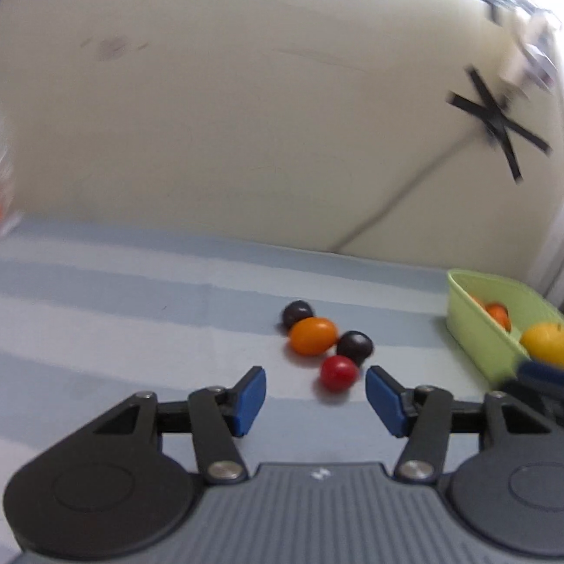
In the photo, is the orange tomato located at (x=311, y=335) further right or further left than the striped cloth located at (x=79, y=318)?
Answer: right
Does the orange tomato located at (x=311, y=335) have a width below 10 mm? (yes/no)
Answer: no
